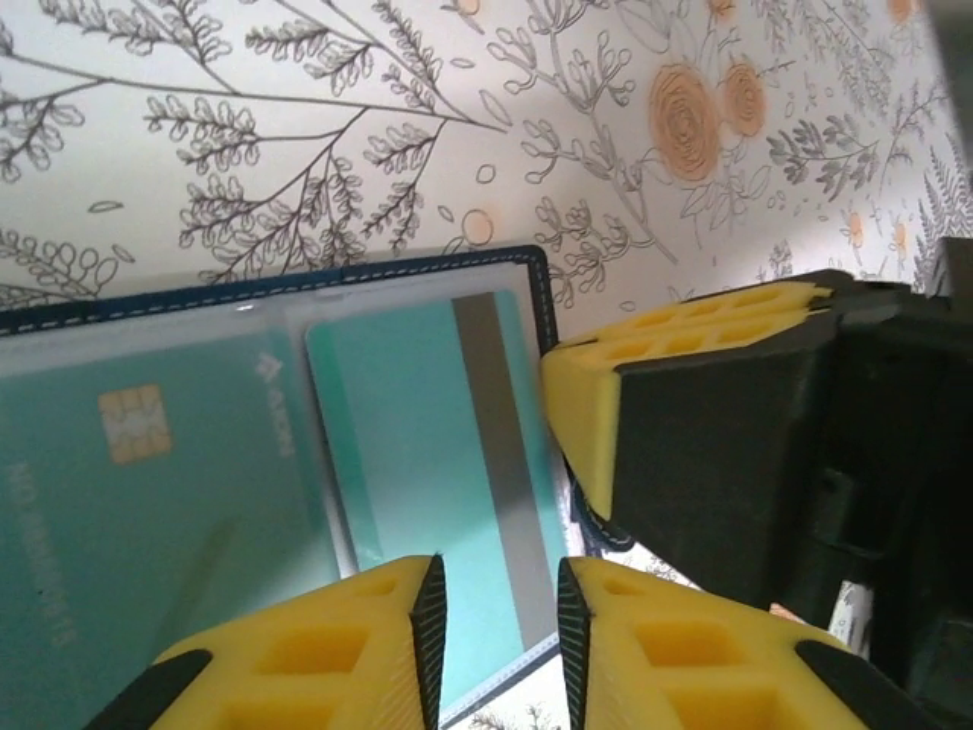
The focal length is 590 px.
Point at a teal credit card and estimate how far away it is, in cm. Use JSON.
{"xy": [427, 388], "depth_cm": 13.3}
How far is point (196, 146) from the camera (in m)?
0.107
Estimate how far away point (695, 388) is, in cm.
10.5
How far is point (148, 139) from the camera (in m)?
0.102
